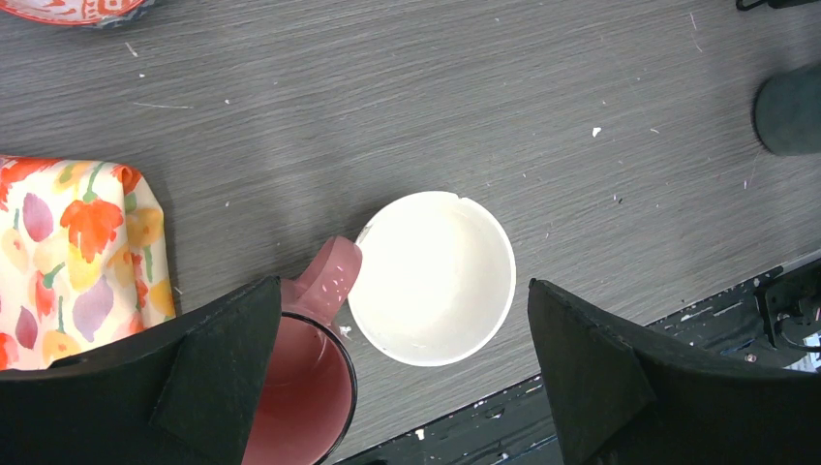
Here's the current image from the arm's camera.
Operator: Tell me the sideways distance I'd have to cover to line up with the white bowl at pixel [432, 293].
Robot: Right 1.9 cm
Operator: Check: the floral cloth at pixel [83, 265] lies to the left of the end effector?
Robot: Yes
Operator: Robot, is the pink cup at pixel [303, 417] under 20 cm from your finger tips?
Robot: Yes
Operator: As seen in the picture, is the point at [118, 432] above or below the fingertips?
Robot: Below
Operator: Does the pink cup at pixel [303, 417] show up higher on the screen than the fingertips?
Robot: No
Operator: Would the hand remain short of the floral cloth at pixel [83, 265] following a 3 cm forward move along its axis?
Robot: Yes
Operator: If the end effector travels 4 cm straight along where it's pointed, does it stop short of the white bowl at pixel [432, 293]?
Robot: Yes
